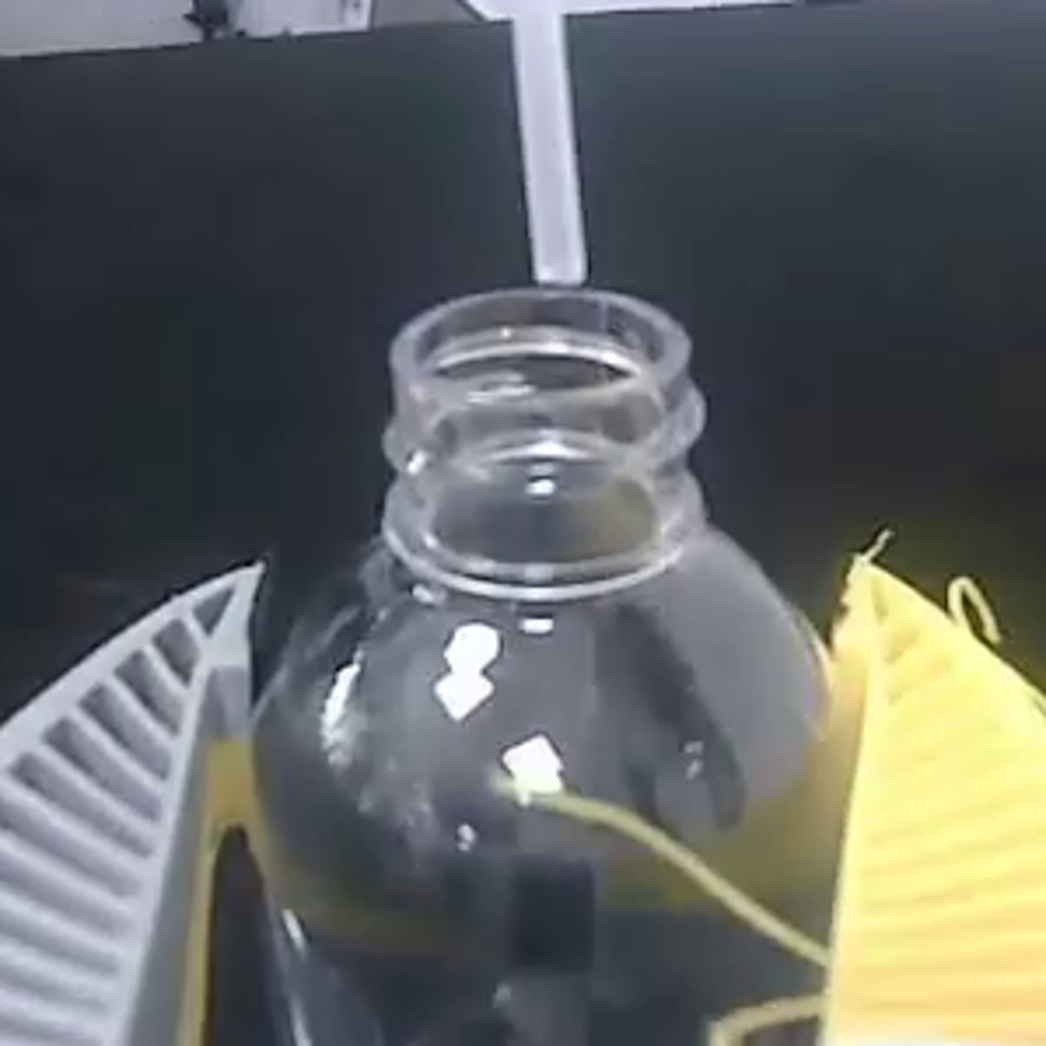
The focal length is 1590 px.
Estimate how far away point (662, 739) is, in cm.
10.4
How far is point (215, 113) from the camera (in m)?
0.505
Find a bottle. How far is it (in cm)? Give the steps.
Location: (509, 981)
Opposite edges: (253, 767), (848, 767)
Size in pixels = 848 - 253 = 595 px
True size ≈ 4.2 cm
Distance = focal length · true size / size in pixels = 1590 · 4.2 / 595 = 11.2 cm
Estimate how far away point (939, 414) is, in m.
0.419
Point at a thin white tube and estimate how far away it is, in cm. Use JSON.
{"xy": [557, 211], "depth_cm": 47.8}
